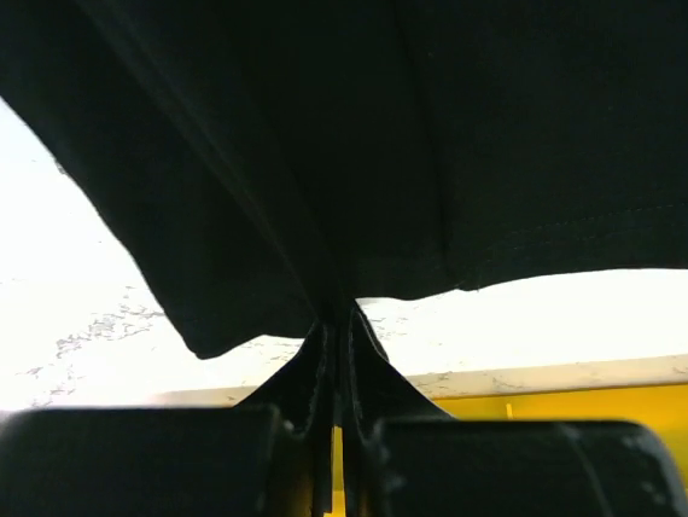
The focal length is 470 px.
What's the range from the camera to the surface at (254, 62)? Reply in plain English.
The estimated depth of the surface at (254, 62) from the camera is 0.123 m.
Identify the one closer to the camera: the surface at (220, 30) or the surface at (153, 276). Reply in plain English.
Out of the surface at (220, 30) and the surface at (153, 276), closest to the camera is the surface at (220, 30).
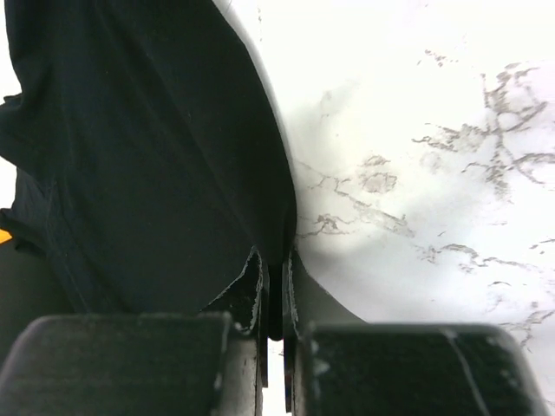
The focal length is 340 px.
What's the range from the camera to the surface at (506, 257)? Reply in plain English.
The estimated depth of the surface at (506, 257) from the camera is 0.095 m.
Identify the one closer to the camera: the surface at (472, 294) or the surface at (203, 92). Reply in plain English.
Out of the surface at (472, 294) and the surface at (203, 92), closest to the camera is the surface at (472, 294).
